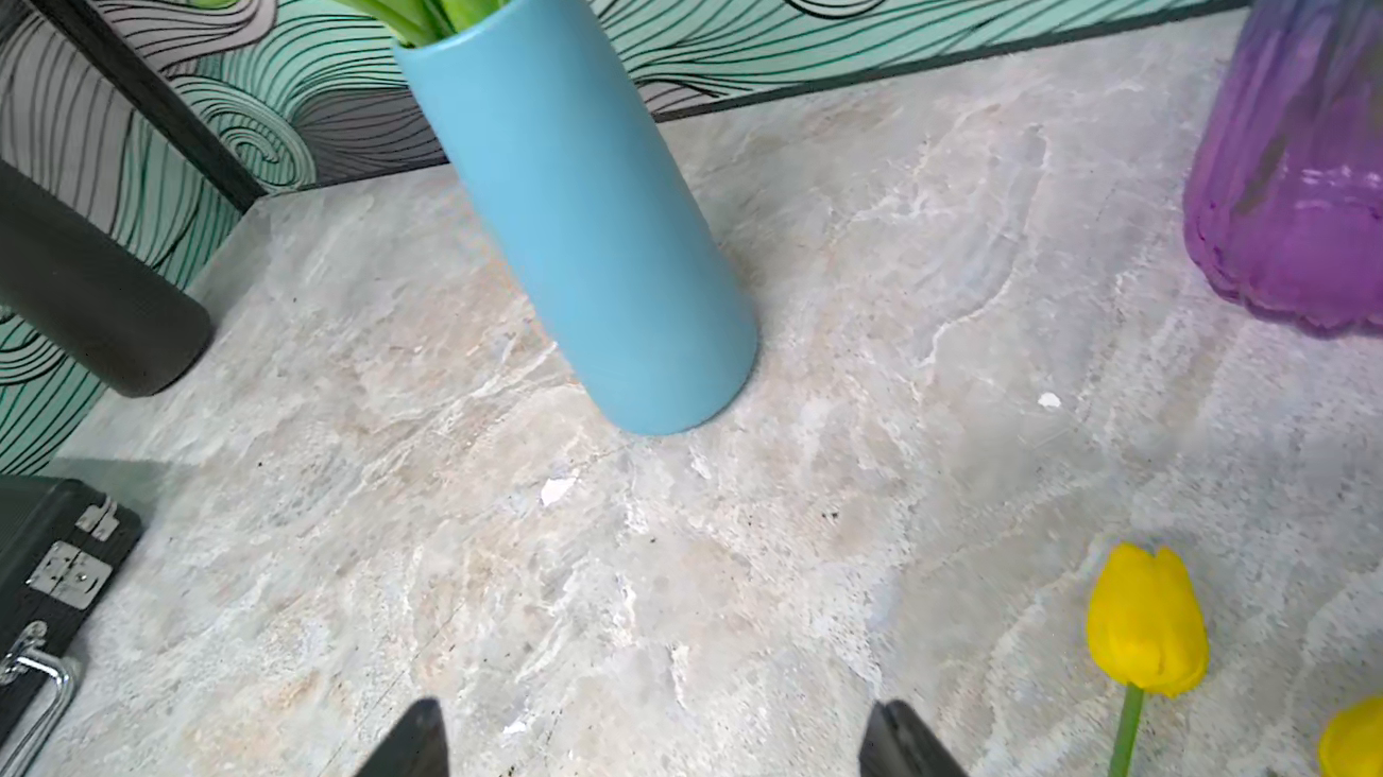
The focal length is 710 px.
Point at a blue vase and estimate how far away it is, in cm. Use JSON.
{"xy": [524, 91], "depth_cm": 26.1}
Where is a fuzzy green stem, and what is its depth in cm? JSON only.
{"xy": [1132, 693], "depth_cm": 23.2}
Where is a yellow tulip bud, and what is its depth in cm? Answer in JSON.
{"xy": [1147, 631], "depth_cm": 23.2}
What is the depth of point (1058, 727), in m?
0.25
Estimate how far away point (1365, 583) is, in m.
0.24
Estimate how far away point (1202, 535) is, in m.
0.27
